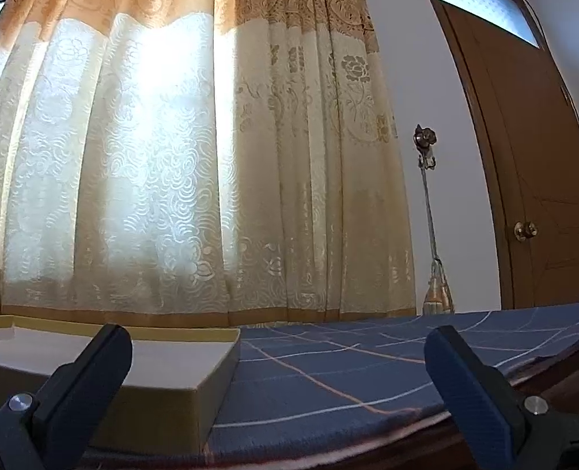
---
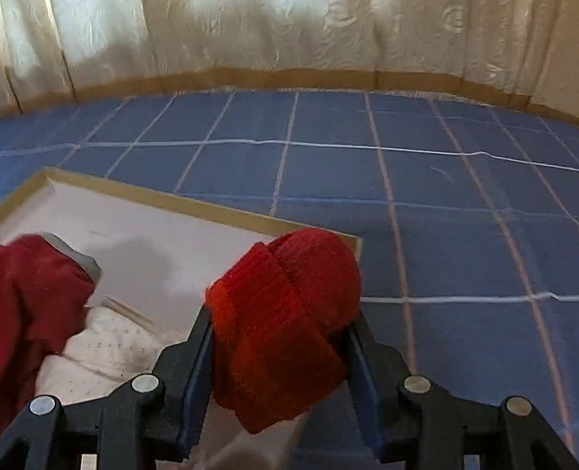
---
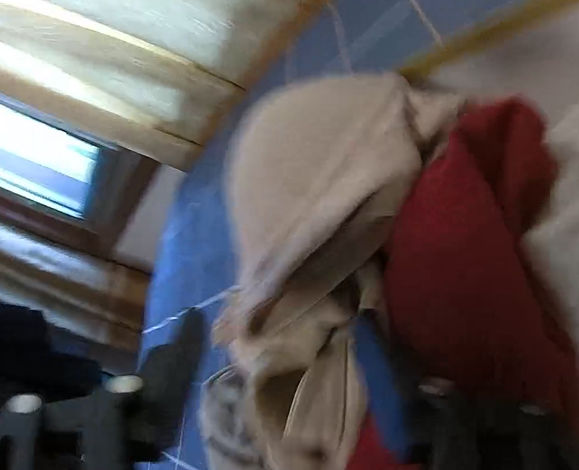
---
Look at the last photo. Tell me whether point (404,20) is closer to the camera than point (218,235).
yep

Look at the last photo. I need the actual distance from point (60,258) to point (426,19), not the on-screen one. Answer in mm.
1380

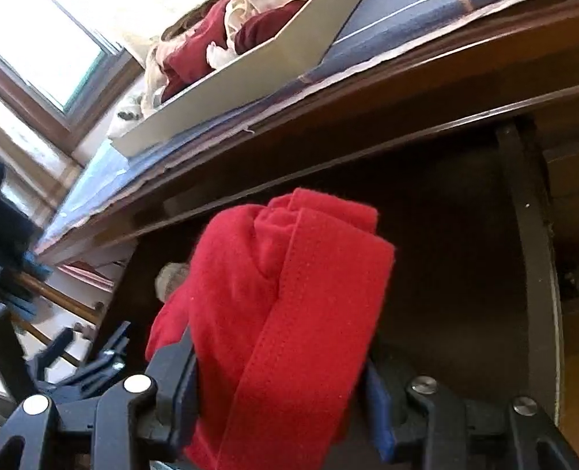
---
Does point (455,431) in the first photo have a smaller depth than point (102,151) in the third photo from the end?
yep

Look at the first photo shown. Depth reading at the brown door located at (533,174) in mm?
1054

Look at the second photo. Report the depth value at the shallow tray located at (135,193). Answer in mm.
259

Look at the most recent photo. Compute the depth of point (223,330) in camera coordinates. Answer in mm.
86

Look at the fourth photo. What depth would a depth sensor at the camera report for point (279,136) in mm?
196

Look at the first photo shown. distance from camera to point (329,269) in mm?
745

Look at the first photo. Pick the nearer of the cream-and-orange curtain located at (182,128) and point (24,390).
point (24,390)

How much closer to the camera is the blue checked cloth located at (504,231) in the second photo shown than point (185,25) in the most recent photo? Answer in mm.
90

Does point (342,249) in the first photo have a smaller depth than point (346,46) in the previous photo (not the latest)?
nope

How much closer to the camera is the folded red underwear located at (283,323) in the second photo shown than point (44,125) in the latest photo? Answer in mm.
1156

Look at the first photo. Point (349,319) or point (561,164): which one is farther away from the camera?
point (561,164)

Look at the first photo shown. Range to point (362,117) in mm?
778

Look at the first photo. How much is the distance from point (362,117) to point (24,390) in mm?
801

